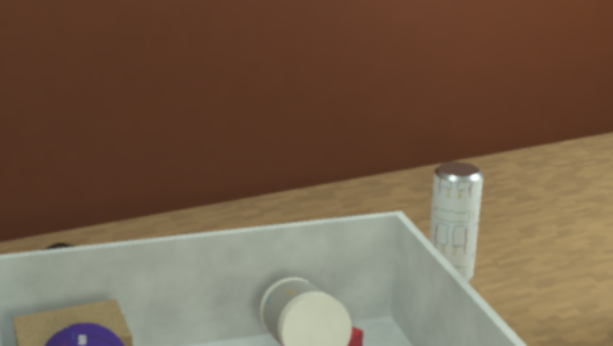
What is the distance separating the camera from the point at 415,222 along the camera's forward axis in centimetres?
114.5

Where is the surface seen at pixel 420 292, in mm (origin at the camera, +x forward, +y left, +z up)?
(827, -109, -114)

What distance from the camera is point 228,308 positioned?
857 mm

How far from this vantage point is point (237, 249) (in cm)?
83.7

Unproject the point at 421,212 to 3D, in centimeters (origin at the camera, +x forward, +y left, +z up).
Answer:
(117.3, -15.6, -5.4)

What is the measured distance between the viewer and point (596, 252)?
1.064m

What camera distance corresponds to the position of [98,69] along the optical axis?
4.087 feet

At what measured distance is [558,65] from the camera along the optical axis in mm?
1628

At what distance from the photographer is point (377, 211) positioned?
1176 mm

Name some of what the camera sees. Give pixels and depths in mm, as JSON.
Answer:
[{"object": "can", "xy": [456, 214], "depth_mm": 944}, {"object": "bottle", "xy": [306, 321], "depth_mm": 709}]

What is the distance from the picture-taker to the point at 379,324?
89.8 centimetres
